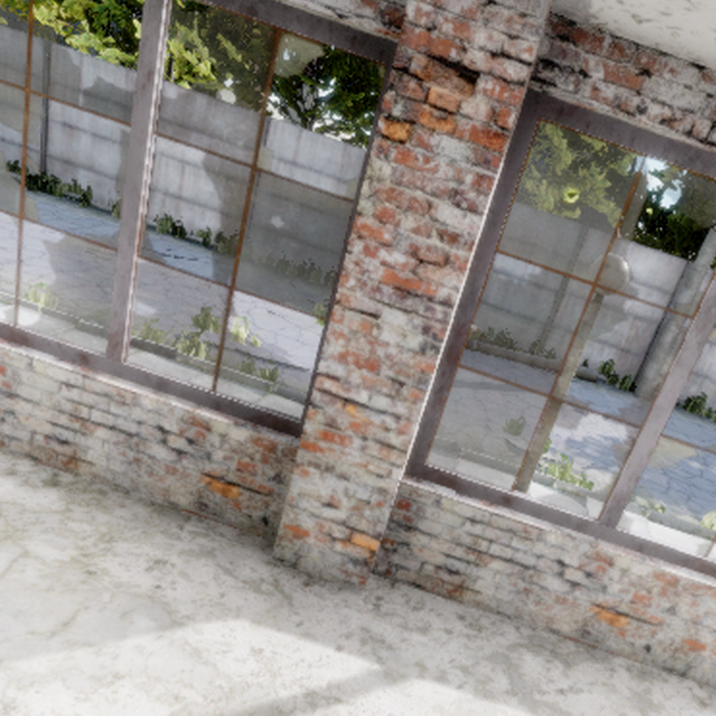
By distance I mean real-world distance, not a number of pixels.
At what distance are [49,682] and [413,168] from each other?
9.17 ft

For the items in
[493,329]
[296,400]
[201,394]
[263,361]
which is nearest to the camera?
[201,394]

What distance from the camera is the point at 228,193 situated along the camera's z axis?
62.3ft

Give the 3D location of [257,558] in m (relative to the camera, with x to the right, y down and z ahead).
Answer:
(-0.60, 1.24, 3.78)

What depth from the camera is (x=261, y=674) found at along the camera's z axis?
2912mm

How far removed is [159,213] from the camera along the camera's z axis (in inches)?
773

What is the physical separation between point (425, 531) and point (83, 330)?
7.85m

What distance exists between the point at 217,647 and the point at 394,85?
281 cm

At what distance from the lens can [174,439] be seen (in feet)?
13.0

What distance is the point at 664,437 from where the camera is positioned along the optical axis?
13.2 meters

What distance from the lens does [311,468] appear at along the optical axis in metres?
3.57

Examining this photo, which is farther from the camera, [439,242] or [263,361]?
[263,361]

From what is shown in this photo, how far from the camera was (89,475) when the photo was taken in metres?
4.19

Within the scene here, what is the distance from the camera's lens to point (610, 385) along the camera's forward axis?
54.6ft

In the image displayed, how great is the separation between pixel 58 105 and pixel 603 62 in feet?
64.5

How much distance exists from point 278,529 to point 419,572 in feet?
3.03

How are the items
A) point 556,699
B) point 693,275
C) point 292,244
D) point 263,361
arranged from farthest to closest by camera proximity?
point 292,244 > point 693,275 > point 263,361 > point 556,699

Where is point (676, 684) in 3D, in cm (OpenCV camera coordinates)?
(202, 207, 343)

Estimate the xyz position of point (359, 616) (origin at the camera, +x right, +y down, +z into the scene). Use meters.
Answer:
(0.02, 1.51, 3.45)

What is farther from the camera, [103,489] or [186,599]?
[103,489]

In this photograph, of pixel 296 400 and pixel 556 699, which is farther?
pixel 296 400

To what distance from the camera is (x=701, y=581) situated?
132 inches

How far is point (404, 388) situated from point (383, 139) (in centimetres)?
121
